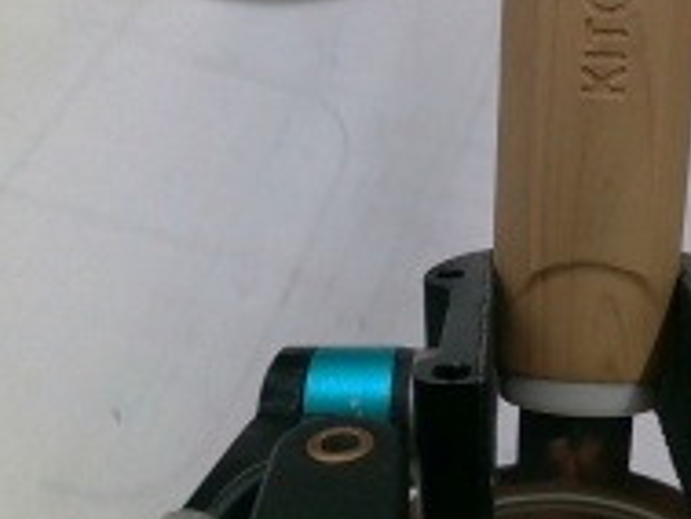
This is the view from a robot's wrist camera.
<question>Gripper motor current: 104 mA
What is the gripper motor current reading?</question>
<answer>The gripper motor current is 104 mA.</answer>
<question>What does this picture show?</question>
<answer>It shows a wooden handle held upright between the black jaws of a gripper, over a pale surface.</answer>
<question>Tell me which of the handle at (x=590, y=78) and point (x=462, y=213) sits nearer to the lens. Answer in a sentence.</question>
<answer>That would be the handle at (x=590, y=78).</answer>
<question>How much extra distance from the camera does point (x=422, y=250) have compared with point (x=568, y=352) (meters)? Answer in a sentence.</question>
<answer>It's 0.164m farther away.</answer>
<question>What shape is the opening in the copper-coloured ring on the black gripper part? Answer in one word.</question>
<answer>Round</answer>
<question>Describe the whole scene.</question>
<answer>A black gripper with a bright blue metallic part holds a light brown wooden handle that has letters pressed into it. Behind it is a pale, whitish surface with faint lines and marks. The edge of something greyish is just visible at the top.</answer>
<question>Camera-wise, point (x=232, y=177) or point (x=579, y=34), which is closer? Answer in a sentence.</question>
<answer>Point (x=579, y=34) is closest.</answer>
